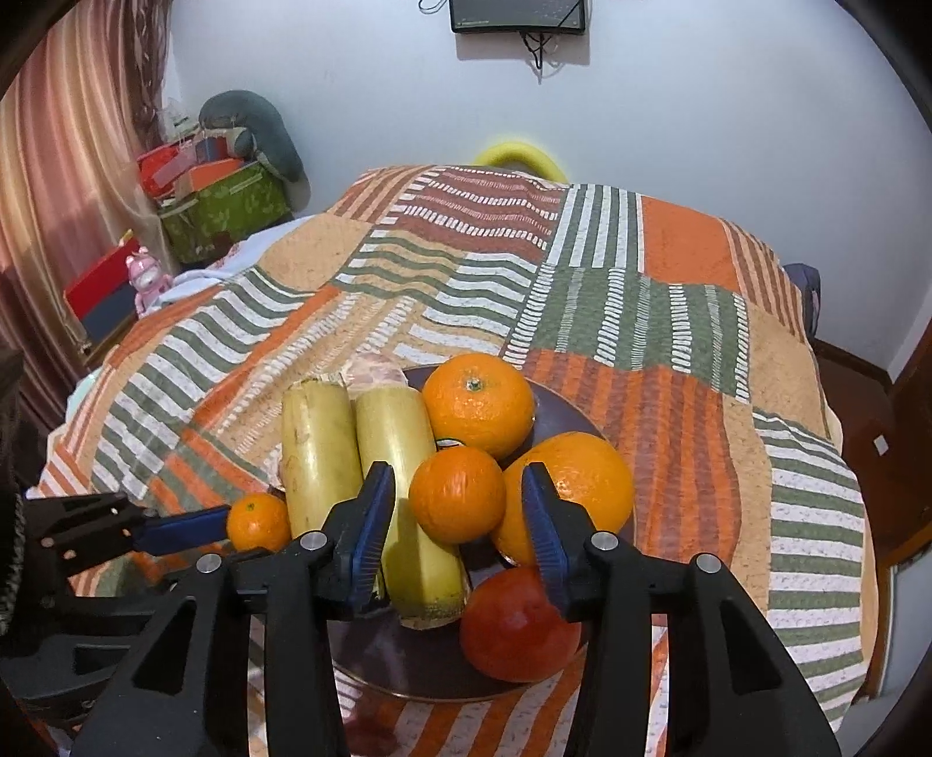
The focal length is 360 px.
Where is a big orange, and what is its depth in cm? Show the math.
Position in the image: (480, 403)
Opposite edges: (425, 385), (533, 419)
Apparent size = sqrt((533 - 425)**2 + (419 - 385)**2) = 113 px
Real size ~ 5.9 cm
Depth = focal length * real size / apparent size = 360 * 5.9 / 113 = 18.8 cm
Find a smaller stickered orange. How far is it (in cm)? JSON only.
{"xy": [257, 522], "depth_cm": 13.3}
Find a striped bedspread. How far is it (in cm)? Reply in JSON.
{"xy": [648, 311], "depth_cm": 28.2}
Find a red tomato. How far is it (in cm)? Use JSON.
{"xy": [516, 637], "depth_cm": 10.2}
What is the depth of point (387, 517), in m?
0.101
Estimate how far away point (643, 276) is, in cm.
30.6
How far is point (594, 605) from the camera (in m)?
0.061
